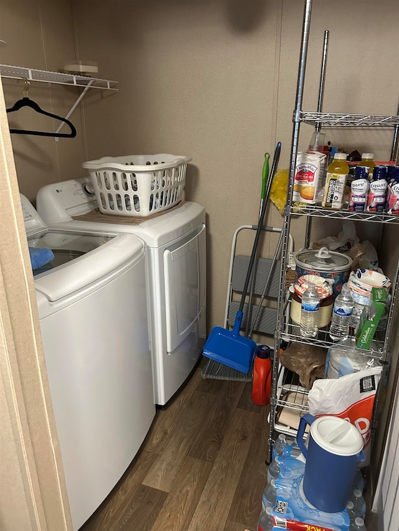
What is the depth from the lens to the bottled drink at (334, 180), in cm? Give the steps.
Opposite edges: (341, 152), (330, 208)
Physical span parallel to the image plane ≈ 19.2 cm
Span in the image = √((341 - 330)² + (208 - 152)²) = 57 px
Focal length ≈ 400 px
Depth = focal length · physical span / span in the image = 400 · 19.2 / 57 = 134.7 cm
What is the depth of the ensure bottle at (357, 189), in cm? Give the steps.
Opposite edges: (362, 166), (356, 212)
Physical span parallel to the image plane ≈ 15.2 cm
Span in the image = √((362 - 356)² + (212 - 166)²) = 46 px
Depth = focal length · physical span / span in the image = 400 · 15.2 / 46 = 132.2 cm
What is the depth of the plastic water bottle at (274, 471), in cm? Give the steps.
Opposite edges: (278, 457), (268, 483)
Physical span parallel to the image plane ≈ 10.4 cm
Span in the image = √((278 - 268)² + (483 - 457)²) = 28 px
Depth = focal length · physical span / span in the image = 400 · 10.4 / 28 = 148.6 cm
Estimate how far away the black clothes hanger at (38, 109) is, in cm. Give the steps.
Opposite edges: (9, 131), (76, 131)
Physical span parallel to the image plane ≈ 30.3 cm
Span in the image = 76 - 9 = 67 px
Depth = focal length · physical span / span in the image = 400 · 30.3 / 67 = 180.9 cm
